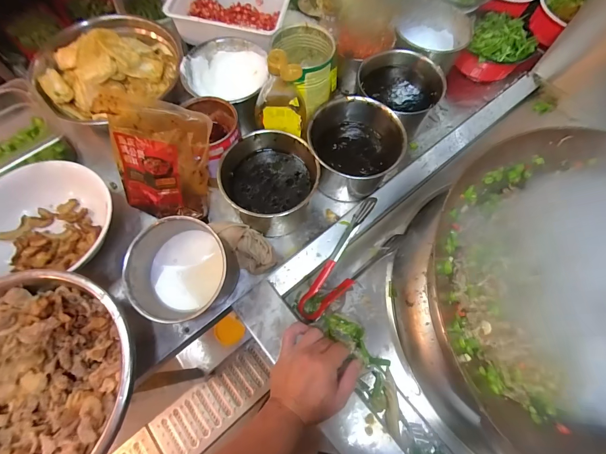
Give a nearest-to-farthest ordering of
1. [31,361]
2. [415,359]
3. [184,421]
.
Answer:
[31,361]
[415,359]
[184,421]

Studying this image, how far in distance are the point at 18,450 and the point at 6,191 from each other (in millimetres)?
355

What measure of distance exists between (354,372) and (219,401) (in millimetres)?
892

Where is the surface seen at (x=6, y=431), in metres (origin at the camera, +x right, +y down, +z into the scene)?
(-0.347, 0.240, 0.362)

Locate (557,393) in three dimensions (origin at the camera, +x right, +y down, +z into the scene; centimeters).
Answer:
(35.8, 23.5, 43.3)

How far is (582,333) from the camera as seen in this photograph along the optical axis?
446 mm

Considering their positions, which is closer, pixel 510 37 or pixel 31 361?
pixel 31 361

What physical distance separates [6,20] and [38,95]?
1.089 meters

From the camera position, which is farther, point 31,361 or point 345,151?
point 345,151

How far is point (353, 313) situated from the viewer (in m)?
0.528

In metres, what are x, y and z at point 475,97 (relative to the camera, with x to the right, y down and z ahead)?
(0.370, -0.277, 0.662)

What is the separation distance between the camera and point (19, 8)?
116.9 cm

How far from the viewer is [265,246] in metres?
0.493

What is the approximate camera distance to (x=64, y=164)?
46.1cm

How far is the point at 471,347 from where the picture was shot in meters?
0.427

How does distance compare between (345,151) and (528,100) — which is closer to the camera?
(345,151)

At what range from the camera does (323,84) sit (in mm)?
489

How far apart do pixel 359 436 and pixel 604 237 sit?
44.0 centimetres

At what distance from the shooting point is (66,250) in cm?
48.7

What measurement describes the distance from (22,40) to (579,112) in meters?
1.922

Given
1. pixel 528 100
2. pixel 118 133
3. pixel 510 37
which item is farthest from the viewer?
pixel 528 100

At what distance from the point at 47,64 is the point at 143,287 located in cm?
46.2

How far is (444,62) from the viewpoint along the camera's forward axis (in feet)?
1.980
